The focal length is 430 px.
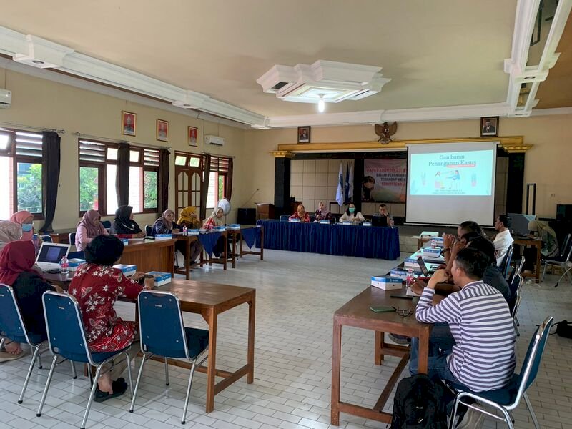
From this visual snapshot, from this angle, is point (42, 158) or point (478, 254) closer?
point (478, 254)

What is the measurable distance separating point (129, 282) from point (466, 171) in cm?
877

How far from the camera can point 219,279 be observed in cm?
659

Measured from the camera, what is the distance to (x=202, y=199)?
10.8 metres

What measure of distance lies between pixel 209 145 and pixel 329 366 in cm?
848

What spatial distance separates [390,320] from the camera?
7.73 ft

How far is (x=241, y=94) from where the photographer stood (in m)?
8.49

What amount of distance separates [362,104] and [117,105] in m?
5.02

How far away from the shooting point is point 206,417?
261 cm

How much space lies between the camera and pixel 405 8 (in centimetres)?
430

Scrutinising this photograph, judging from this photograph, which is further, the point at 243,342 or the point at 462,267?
the point at 243,342

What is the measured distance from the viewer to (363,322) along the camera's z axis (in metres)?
2.40

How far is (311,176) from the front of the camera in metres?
13.2

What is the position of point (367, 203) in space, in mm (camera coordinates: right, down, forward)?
(2442, -334, 12859)

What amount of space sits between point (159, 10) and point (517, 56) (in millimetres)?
4281

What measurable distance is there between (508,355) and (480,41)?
4383mm

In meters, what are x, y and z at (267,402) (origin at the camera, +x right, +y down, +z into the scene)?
(-0.13, 1.25, 2.82)

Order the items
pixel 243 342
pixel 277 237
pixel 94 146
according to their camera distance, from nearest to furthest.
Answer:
pixel 243 342
pixel 94 146
pixel 277 237

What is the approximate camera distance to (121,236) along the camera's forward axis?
6137mm

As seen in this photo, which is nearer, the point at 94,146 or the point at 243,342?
the point at 243,342

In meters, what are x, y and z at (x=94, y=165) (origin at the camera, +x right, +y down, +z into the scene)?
(-3.60, -0.92, 8.03)

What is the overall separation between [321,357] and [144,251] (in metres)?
3.10

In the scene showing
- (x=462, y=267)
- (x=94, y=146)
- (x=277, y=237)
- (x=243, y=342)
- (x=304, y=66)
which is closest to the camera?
(x=462, y=267)
